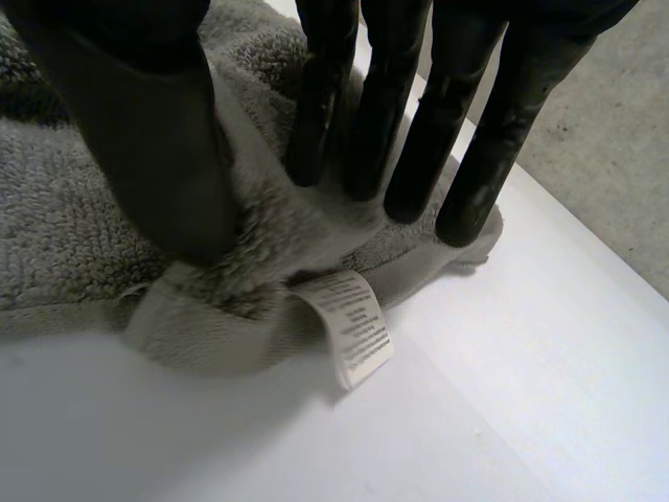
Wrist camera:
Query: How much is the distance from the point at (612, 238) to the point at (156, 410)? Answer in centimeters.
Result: Best guess: 65.9 centimeters.
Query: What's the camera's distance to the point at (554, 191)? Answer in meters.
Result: 0.615 meters from the camera.
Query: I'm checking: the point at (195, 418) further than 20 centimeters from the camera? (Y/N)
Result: N
